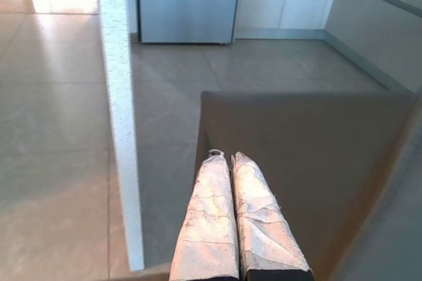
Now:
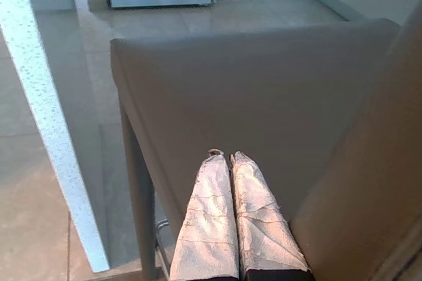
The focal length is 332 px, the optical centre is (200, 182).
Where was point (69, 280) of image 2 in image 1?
[109, 277]
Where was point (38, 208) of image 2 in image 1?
[82, 215]
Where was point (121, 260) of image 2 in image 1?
[153, 262]
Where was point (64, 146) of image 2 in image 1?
[131, 161]
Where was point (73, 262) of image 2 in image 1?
[112, 262]
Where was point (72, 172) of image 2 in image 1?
[132, 183]
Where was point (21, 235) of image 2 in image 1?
[68, 236]
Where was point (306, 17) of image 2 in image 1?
[316, 59]
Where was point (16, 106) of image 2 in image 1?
[59, 126]
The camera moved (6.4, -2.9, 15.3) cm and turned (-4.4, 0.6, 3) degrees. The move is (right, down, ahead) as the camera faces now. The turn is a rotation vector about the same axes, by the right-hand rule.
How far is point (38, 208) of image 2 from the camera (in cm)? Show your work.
Same point in image 1: (82, 215)
Lens distortion: small
Without the rotation = (82, 215) rotated by (4.4, -0.6, -3) degrees = (80, 196)
Parallax in x = 80 - 38 = 42 px
Pixels from centre = 80 - 200 = -120 px
Depth = (focal length × move right - pixels from centre × move ahead) / parallax = (332 × 6.4 - (-120) × 15.3) / 42 = (2124.8 - (-1836)) / 42 = 3960.8 / 42 = 94.3 cm
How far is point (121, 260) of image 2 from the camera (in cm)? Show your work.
Same point in image 1: (153, 262)
Lens distortion: small
Without the rotation = (153, 262) rotated by (4.4, -0.6, -3) degrees = (154, 238)
Parallax in x = 154 - 121 = 33 px
Pixels from centre = 154 - 200 = -46 px
Depth = (focal length × move right - pixels from centre × move ahead) / parallax = (332 × 6.4 - (-46) × 15.3) / 33 = (2124.8 - (-703.8)) / 33 = 2828.6 / 33 = 85.7 cm
